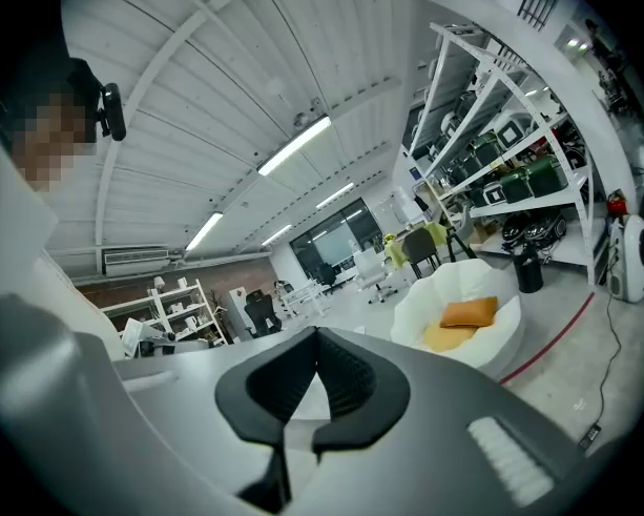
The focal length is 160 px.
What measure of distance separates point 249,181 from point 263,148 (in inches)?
22.44

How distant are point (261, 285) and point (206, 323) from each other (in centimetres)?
258.1

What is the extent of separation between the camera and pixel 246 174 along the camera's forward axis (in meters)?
2.24

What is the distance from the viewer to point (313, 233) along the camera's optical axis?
486.3 cm

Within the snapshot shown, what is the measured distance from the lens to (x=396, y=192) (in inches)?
180.20

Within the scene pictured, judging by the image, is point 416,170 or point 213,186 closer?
point 213,186

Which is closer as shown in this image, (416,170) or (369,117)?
(369,117)

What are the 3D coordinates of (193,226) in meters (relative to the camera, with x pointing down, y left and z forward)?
(-0.595, 2.524, 2.604)

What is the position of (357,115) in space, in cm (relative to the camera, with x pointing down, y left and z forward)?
(-234.0, -59.9, 203.8)

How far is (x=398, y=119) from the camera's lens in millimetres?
2299

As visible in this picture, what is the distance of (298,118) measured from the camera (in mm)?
1349

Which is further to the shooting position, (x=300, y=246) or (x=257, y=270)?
(x=257, y=270)

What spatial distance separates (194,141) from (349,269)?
176.74 inches

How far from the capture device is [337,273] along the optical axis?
4.86 metres

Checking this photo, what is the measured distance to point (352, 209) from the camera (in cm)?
463.0

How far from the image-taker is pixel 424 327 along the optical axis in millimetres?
991

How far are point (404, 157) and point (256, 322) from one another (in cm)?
621.2

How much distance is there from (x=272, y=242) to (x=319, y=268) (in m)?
1.73

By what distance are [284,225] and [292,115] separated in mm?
3214

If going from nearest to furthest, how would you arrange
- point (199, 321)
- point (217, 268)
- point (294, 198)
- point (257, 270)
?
point (199, 321), point (294, 198), point (217, 268), point (257, 270)

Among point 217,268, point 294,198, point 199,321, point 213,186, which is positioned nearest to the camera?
point 213,186

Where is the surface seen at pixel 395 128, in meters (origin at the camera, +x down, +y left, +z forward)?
(-2.714, -1.573, 2.617)

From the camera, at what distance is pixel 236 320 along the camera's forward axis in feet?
11.92
